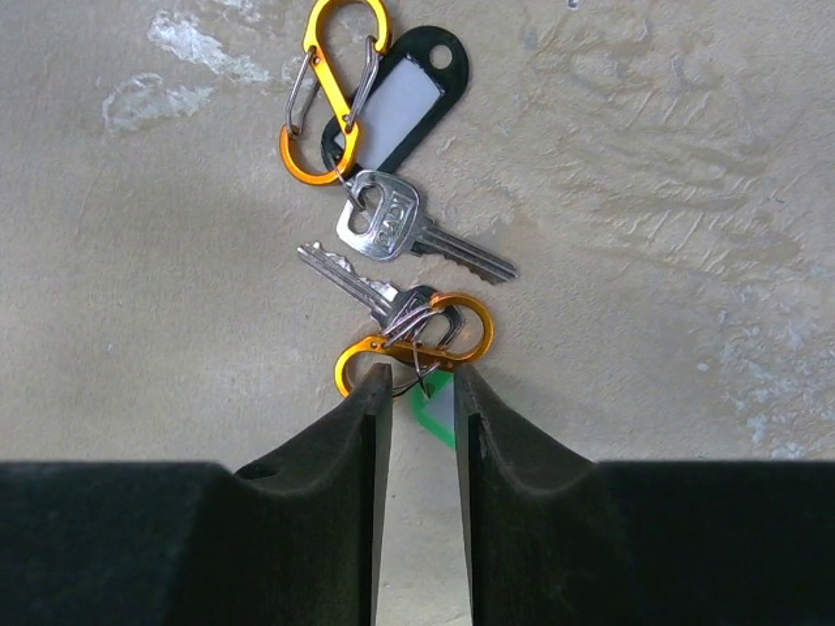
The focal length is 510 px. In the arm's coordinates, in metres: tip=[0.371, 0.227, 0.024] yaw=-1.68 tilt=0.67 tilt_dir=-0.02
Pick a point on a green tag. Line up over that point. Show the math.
Green tag: pixel (433, 414)
Where the gripper would land: (424, 366)
Offset right in the image ~ 0.003 m
Offset up in the image ~ -0.017 m
Image right, in the arm's axes = (cos(yaw), sin(yaw)) = (cos(-1.68), sin(-1.68)) = (-0.109, -0.994)
Image up, in the arm's axes = (-sin(yaw), cos(yaw)) = (0.994, -0.109)
Move = offset right * image right + offset up * image up = 0.003 * (-0.109, -0.994) + (-0.017) * (0.994, -0.109) = (-0.017, -0.001) m
New position = tip + move = (0.371, 0.227) + (-0.017, -0.001) = (0.354, 0.226) m
Length of the move = sqrt((-0.017)**2 + (-0.001)**2) = 0.017 m
Lined up before moving (within 0.02 m)? 0.017 < 0.02, so yes
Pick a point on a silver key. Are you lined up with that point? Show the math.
Silver key: pixel (401, 227)
Where the gripper would land: (424, 366)
Offset right in the image ~ -0.007 m
Offset up in the image ~ 0.042 m
Image right, in the arm's axes = (cos(yaw), sin(yaw)) = (cos(-1.68), sin(-1.68)) = (-0.109, -0.994)
Image up, in the arm's axes = (-sin(yaw), cos(yaw)) = (0.994, -0.109)
Move = offset right * image right + offset up * image up = -0.007 * (-0.109, -0.994) + 0.042 * (0.994, -0.109) = (0.043, 0.002) m
New position = tip + move = (0.371, 0.227) + (0.043, 0.002) = (0.414, 0.229) m
Length of the move = sqrt(0.043**2 + 0.002**2) = 0.043 m
Lined up (within 0.02 m)? 0.043 >= 0.02, so no
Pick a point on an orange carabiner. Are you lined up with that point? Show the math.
Orange carabiner: pixel (317, 39)
Where the gripper would land: (424, 366)
Offset right in the image ~ -0.027 m
Offset up in the image ~ 0.091 m
Image right, in the arm's axes = (cos(yaw), sin(yaw)) = (cos(-1.68), sin(-1.68)) = (-0.109, -0.994)
Image up, in the arm's axes = (-sin(yaw), cos(yaw)) = (0.994, -0.109)
Move = offset right * image right + offset up * image up = -0.027 * (-0.109, -0.994) + 0.091 * (0.994, -0.109) = (0.093, 0.017) m
New position = tip + move = (0.371, 0.227) + (0.093, 0.017) = (0.464, 0.244) m
Length of the move = sqrt(0.093**2 + 0.017**2) = 0.095 m
Lined up (within 0.02 m)? 0.095 >= 0.02, so no
